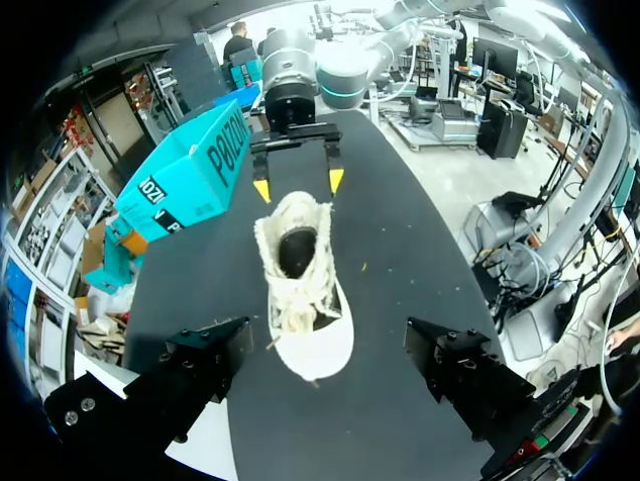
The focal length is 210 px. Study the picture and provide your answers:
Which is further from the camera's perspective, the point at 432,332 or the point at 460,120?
the point at 460,120

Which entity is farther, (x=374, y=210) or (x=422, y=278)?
(x=374, y=210)

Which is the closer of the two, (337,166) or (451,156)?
(337,166)

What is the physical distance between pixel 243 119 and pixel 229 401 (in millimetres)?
731

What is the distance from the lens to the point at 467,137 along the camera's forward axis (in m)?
1.501

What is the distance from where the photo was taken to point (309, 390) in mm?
208

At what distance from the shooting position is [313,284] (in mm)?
201

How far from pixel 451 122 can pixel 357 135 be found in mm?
1552

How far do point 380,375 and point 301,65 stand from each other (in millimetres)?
455

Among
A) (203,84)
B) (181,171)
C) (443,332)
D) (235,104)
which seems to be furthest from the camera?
(203,84)

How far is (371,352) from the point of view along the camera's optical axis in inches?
8.76

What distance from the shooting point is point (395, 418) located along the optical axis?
16.6 centimetres

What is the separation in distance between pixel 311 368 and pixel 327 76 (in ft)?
1.514

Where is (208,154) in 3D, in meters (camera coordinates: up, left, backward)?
(0.177, 0.228, -0.367)

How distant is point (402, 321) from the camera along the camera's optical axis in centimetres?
23.5

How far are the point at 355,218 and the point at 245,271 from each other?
199 millimetres

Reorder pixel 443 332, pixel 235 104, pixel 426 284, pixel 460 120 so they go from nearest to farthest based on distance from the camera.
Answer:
pixel 443 332, pixel 426 284, pixel 235 104, pixel 460 120

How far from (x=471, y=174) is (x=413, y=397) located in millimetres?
1802

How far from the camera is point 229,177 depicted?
45.7 centimetres

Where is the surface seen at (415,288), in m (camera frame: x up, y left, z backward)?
(-0.063, -0.125, -0.257)

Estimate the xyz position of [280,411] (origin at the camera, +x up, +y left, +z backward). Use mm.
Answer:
(-207, 51, -195)

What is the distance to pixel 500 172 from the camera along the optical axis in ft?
4.393

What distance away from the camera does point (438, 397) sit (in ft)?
0.189
